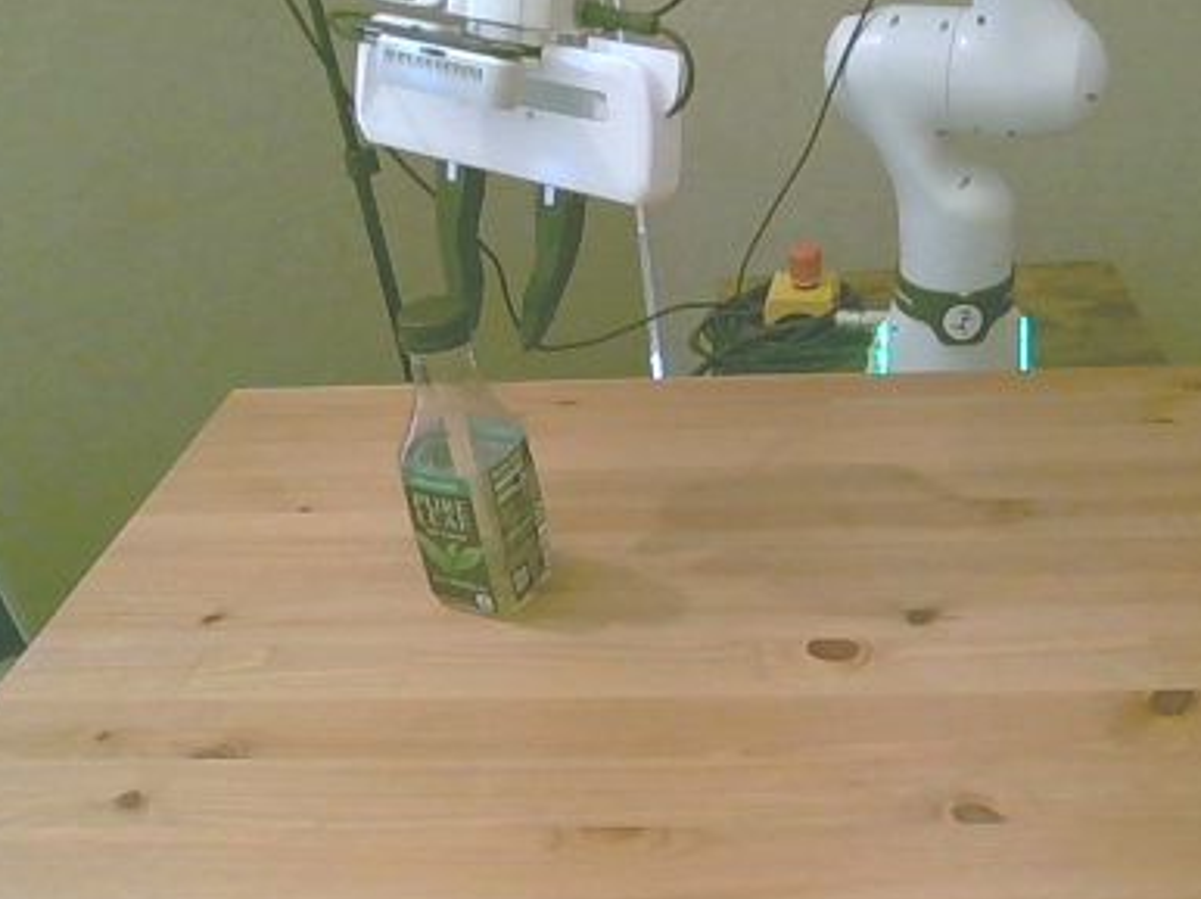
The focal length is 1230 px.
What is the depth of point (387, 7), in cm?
67.1
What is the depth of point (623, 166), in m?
0.645
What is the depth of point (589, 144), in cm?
65.0
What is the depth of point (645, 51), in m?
0.637
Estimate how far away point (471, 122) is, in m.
0.678
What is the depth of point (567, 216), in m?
0.682
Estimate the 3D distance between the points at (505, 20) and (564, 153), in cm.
7.2
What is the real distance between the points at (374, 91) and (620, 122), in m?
0.163
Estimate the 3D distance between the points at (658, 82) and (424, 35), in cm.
13.9
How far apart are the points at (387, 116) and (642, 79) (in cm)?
17.0
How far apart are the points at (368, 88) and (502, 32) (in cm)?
10.7
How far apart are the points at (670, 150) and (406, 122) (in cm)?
16.1
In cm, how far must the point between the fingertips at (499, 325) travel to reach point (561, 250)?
6.9
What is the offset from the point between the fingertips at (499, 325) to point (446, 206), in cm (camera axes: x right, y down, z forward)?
-2.6, -6.6, -2.1
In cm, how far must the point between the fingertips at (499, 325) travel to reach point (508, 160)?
10.2
